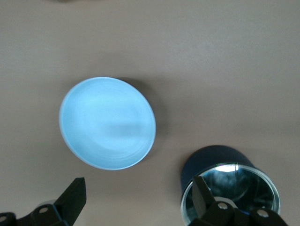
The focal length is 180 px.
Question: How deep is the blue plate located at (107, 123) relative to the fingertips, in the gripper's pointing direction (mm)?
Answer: 234 millimetres

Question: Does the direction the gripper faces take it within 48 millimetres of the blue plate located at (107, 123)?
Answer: No

